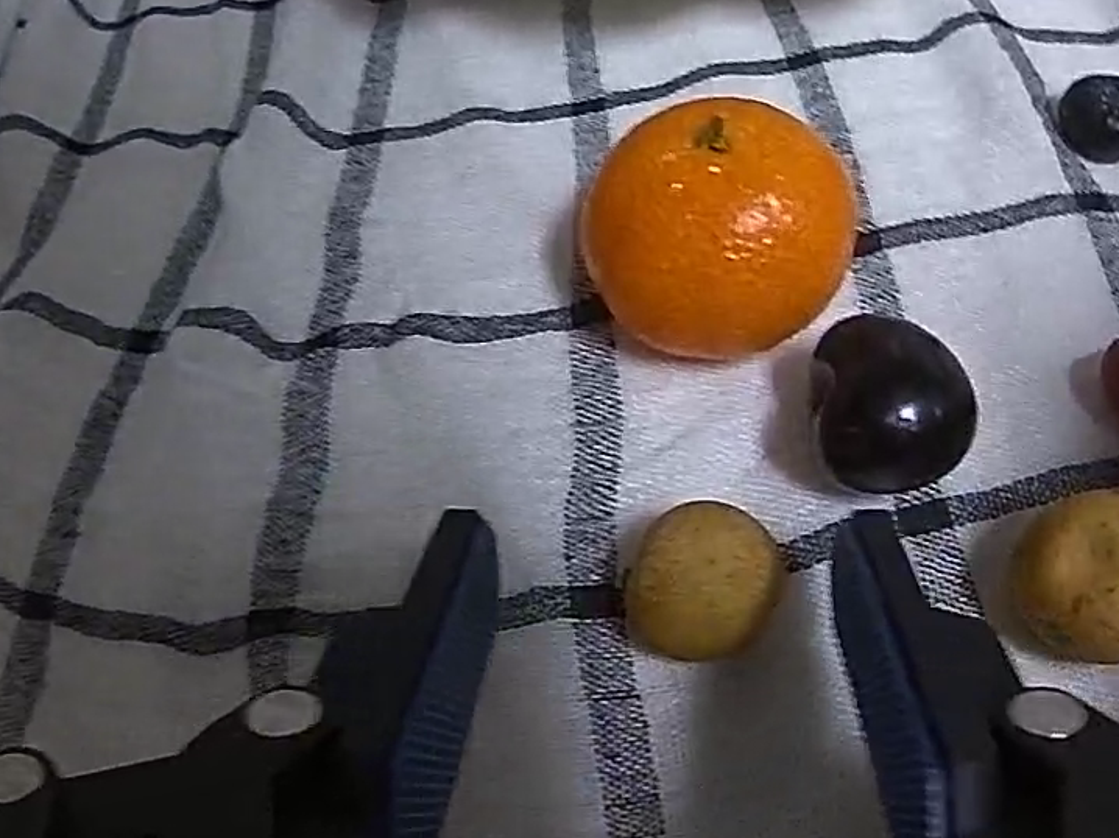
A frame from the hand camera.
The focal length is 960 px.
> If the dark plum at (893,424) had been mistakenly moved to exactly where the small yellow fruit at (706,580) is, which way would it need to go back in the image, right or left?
right
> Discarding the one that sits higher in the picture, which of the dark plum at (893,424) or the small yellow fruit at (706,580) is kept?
the small yellow fruit
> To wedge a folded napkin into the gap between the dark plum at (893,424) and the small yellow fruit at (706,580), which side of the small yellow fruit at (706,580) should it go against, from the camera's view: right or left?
right
